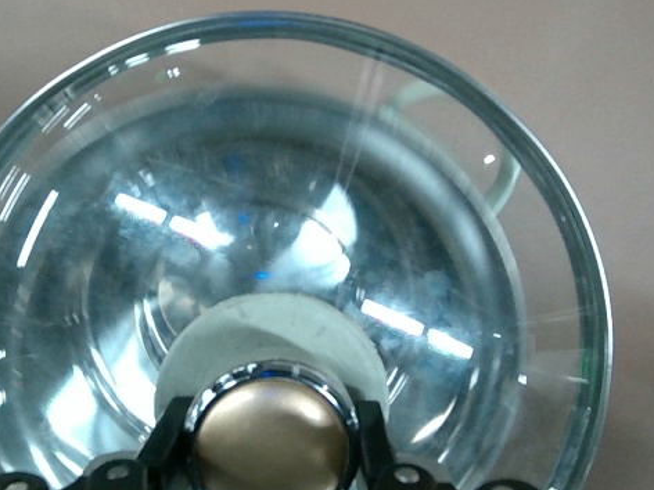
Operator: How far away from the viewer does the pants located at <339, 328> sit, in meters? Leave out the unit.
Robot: No pants in view.
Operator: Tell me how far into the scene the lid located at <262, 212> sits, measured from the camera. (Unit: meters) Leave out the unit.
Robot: 0.224
